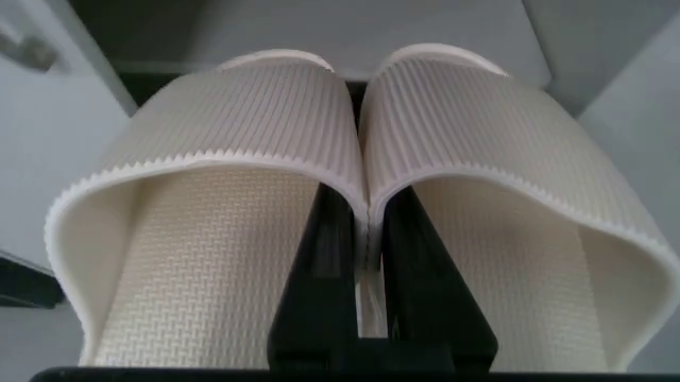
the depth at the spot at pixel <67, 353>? 63.8cm from the camera.
